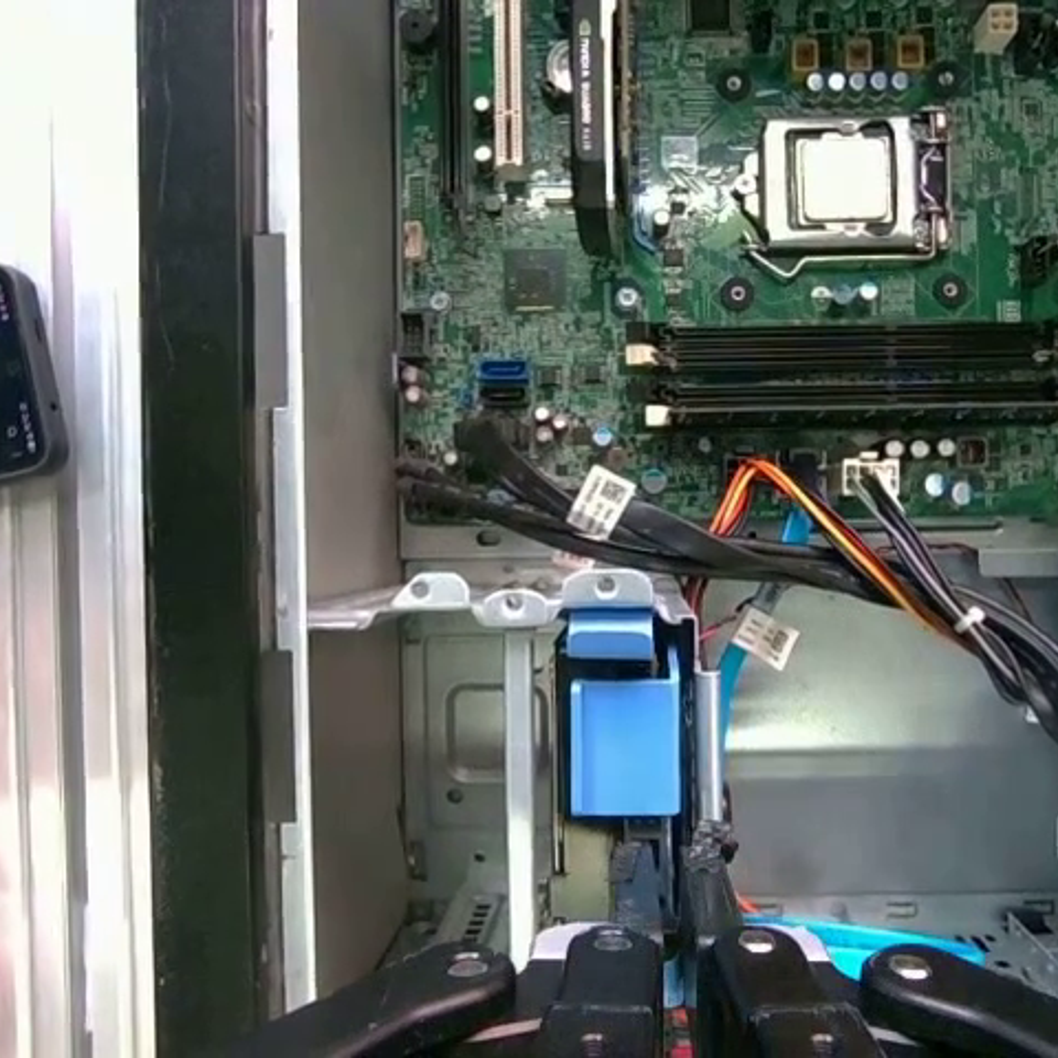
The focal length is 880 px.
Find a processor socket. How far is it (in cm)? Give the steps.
Pixel: (832, 186)
Edge pixels: (734, 189), (946, 184)
Size in the image = √((946 - 734)² + (189 - 184)²) = 212 px
Real size ≈ 7.4 cm
Distance from the camera = focal length · real size / size in the image = 880 · 7.4 / 212 = 30.7 cm
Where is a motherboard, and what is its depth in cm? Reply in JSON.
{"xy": [710, 232], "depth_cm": 30.7}
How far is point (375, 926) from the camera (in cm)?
26.6
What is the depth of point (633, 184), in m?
0.301
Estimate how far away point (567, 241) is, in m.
0.308
